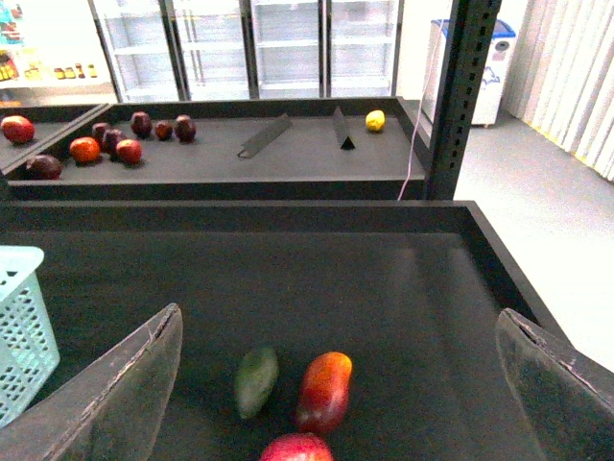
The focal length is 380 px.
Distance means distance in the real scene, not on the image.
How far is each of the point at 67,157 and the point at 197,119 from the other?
0.508m

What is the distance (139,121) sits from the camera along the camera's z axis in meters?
1.384

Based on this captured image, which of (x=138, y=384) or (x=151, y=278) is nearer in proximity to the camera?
(x=138, y=384)

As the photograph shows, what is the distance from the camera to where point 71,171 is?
1.162m

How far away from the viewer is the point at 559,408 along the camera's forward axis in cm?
7.8

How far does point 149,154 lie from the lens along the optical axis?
126.8 centimetres

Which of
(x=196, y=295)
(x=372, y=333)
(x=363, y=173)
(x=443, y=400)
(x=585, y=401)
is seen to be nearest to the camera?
(x=585, y=401)

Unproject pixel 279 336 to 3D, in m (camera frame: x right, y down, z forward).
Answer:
(-0.043, 0.160, 0.603)

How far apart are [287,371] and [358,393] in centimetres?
10.4

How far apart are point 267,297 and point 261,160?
61.3 cm

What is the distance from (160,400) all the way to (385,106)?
1587 millimetres

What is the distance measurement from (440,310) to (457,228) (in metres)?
0.260

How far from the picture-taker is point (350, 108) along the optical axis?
60.56 inches

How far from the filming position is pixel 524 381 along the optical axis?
0.087m

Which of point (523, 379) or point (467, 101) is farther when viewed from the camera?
point (467, 101)

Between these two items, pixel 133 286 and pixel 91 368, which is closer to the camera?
pixel 91 368

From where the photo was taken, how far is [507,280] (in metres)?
0.637

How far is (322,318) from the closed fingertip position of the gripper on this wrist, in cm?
54.9

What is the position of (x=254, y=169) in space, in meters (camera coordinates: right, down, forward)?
(-0.156, -0.195, 1.139)

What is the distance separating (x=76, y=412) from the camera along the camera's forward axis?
6.3cm

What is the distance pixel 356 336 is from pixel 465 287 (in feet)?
0.795

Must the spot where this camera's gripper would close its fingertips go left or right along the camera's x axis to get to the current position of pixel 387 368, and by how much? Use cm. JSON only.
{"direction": "right", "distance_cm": 10.8}

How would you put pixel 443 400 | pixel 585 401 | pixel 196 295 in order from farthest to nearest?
pixel 196 295 → pixel 443 400 → pixel 585 401

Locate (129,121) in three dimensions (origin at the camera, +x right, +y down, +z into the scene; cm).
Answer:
(-72.8, -46.4, 155.1)

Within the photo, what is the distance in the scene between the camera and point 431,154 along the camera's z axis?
2.713 ft

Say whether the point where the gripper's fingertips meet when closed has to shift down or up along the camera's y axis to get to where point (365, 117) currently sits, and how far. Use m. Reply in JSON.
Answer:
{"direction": "up", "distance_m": 0.494}

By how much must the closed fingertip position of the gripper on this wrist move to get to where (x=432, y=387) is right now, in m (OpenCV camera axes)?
(0.165, 0.188, 0.424)
